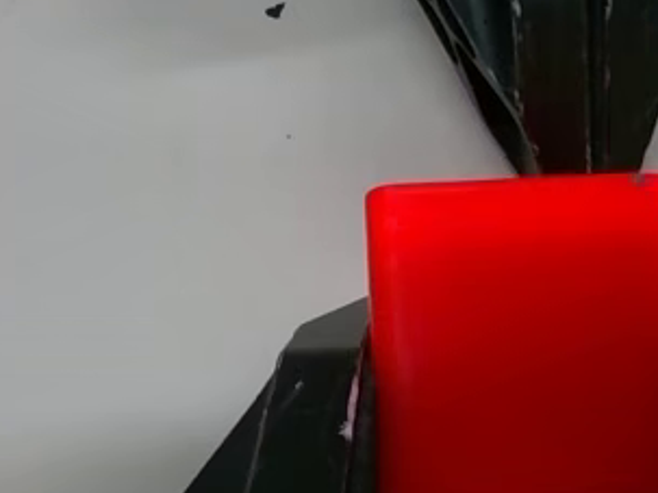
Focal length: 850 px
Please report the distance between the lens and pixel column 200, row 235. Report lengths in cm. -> The camera is 10.6 centimeters from pixel column 200, row 235.
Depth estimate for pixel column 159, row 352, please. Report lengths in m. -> About 0.102 meters from the camera.
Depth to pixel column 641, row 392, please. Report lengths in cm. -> 7.3 centimeters from the camera.
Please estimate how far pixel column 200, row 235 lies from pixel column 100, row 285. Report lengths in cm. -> Straight line: 1.3 centimeters.
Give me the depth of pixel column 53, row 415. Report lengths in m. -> It's about 0.102 meters away.
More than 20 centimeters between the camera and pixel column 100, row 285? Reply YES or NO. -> NO
